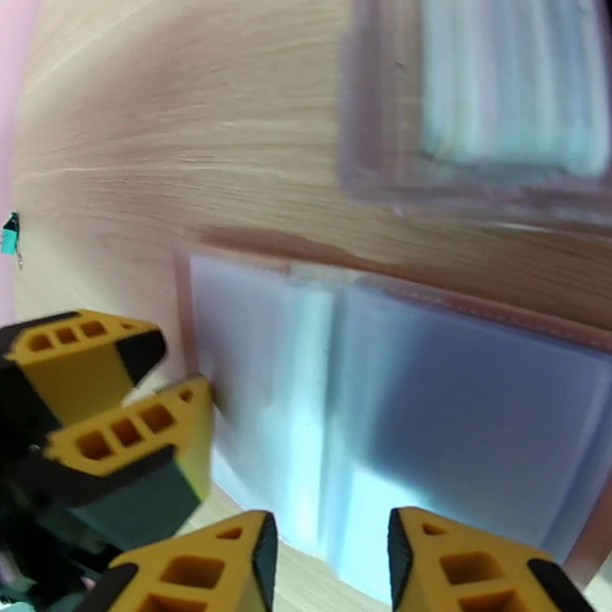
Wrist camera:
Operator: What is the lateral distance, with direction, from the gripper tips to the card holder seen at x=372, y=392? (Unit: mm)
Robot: right: 10 mm
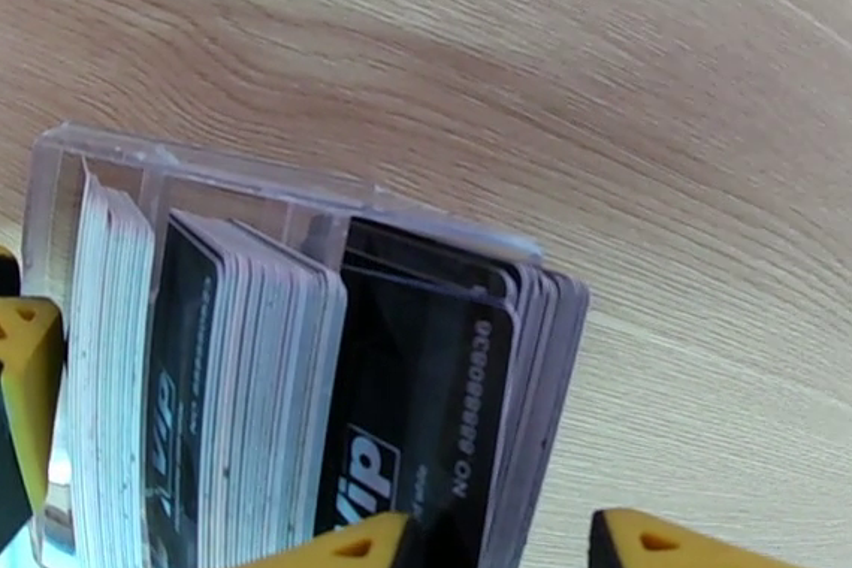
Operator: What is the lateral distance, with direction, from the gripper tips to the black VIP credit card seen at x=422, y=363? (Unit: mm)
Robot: left: 14 mm
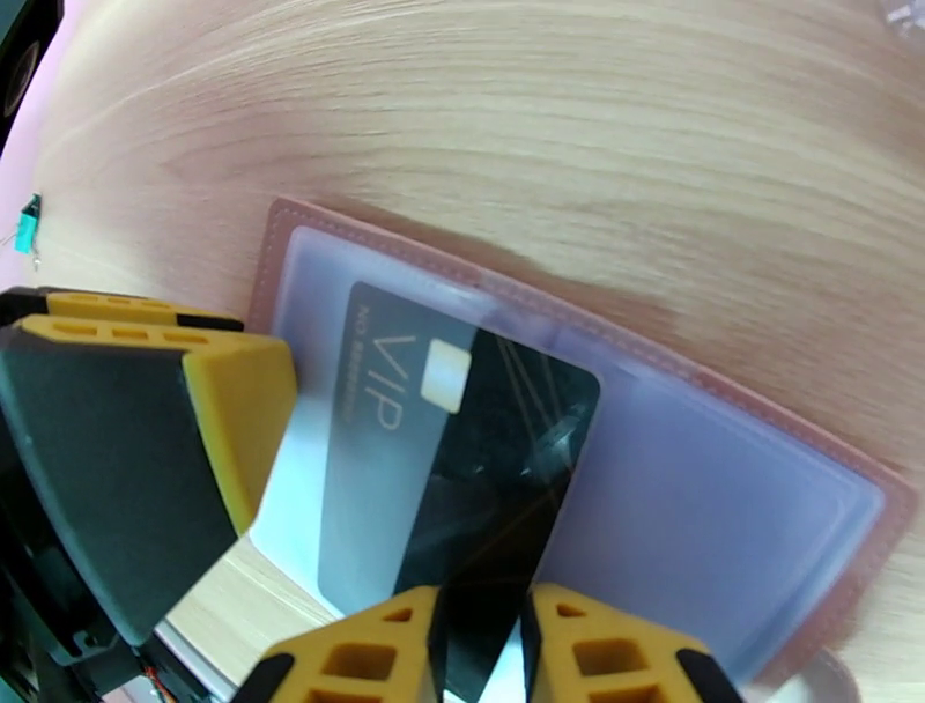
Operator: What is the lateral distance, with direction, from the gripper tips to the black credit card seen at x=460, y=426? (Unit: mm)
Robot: left: 5 mm
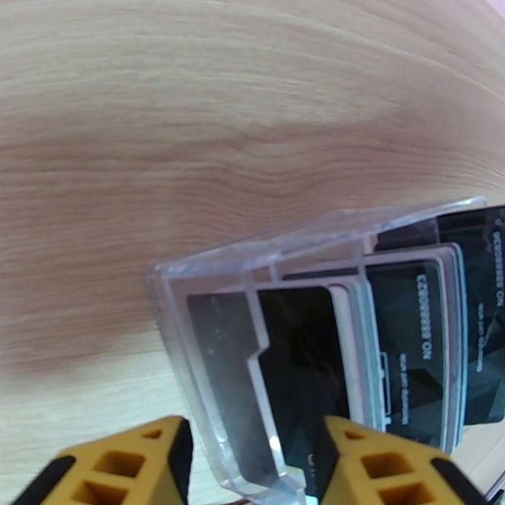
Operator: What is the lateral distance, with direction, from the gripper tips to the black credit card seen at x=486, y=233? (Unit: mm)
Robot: right: 82 mm
